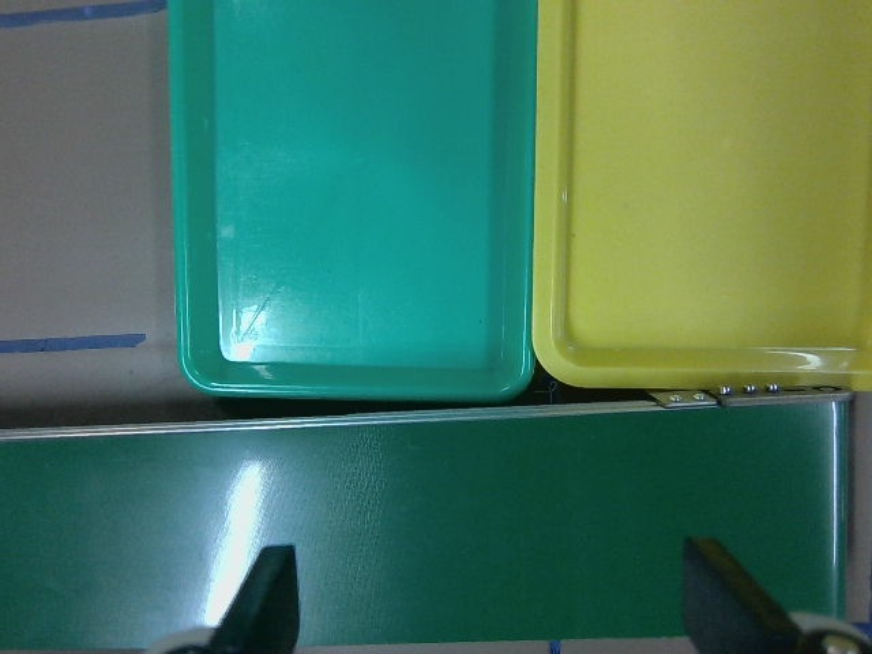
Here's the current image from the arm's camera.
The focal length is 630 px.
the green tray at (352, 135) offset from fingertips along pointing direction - 0.309 m
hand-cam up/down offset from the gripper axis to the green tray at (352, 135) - 0.160 m up
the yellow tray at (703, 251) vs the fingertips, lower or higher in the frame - higher
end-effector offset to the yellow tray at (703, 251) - 0.173 m right, 0.079 m up, 0.295 m forward
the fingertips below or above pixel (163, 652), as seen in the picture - above
